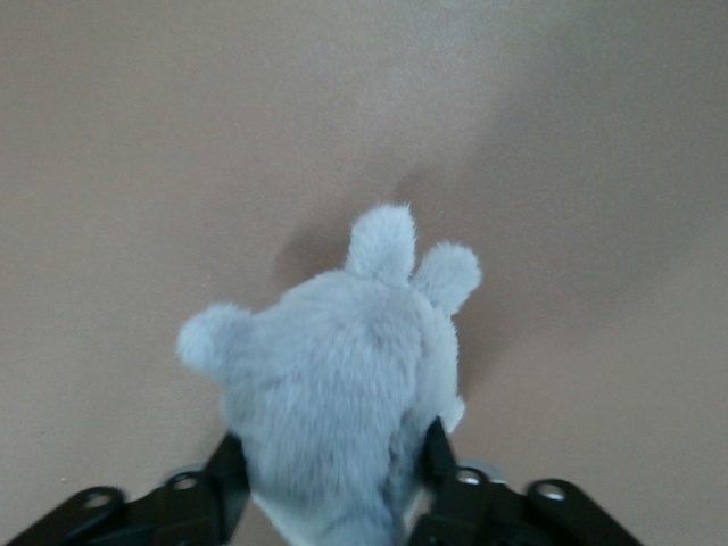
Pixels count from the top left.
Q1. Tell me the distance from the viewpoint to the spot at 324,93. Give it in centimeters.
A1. 17.5

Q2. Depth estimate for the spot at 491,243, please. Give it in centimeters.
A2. 18.1

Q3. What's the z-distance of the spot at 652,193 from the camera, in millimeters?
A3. 176

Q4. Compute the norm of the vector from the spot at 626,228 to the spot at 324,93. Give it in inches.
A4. 5.3

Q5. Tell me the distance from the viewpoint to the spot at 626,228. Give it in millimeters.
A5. 178

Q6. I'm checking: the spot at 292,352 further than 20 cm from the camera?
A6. no

